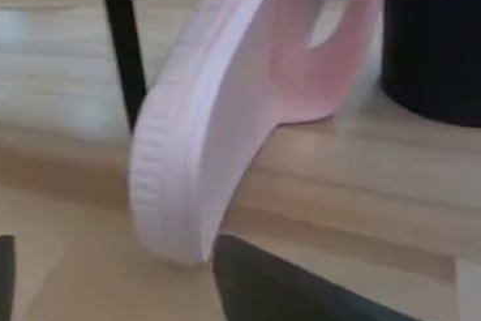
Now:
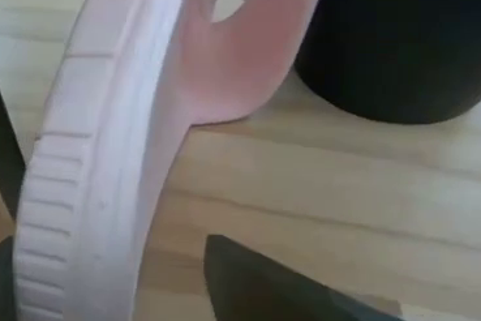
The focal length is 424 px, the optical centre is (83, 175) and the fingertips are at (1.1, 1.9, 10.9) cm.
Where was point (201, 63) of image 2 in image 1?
[289, 74]
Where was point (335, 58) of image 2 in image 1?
[413, 71]
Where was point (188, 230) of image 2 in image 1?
[268, 195]
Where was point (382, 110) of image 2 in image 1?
[457, 115]
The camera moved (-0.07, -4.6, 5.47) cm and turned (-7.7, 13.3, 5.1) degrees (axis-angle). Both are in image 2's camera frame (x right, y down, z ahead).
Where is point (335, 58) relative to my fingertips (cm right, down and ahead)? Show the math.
Match in image 1: (413, 71)
Lens distortion: small
With the camera's turn undone = (413, 71) rotated by (7.7, -13.3, -5.1) degrees = (276, 4)
Disparity in x = 276 − 335 = -59 px
Pixels from centre = 276 − 83 = 193 px
Depth = (focal length × move right − pixels from centre × move ahead) ÷ disparity = (424 × (-0.07) − 193 × 5.47) ÷ (-59) = (-29.68 − 1055.71) ÷ (-59) = -1085.39 ÷ (-59) = 18.4 cm
Right of the camera ≈ 11.1 cm
Down from the camera ≈ -5.2 cm
Offset = (right, down, depth) − fingertips = (11.1, -5.2, 18.4) − (1.1, 1.9, 10.9) = (10.0, -7.1, 7.5) cm
Between the fingers? no
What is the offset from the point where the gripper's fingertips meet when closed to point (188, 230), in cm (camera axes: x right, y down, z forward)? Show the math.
Match in image 1: (268, 195)
Lens distortion: small
With the camera's turn undone = (268, 195) rotated by (7.7, -13.3, -5.1) degrees = (159, 127)
Disparity in y = 127 − 230 = -103 px
Pixels from centre = 127 − 175 = -48 px
Depth = (focal length × move down − pixels from centre × move ahead) ÷ disparity = (424 × (-4.6) − (-48) × 5.47) ÷ (-103) = (-1950.4 − (-262.56)) ÷ (-103) = -1687.84 ÷ (-103) = 16.4 cm
Right of the camera = (x − centre x) × depth ÷ focal length = (188 − 83) × 16.4 ÷ 424 = 4.1 cm
Down from the camera = (y − centre y) × depth ÷ focal length = (230 − 175) × 16.4 ÷ 424 = 2.1 cm
Offset = (right, down, depth) − fingertips = (4.1, 2.1, 16.4) − (1.1, 1.9, 10.9) = (3.0, 0.2, 5.5) cm
Between the fingers? no
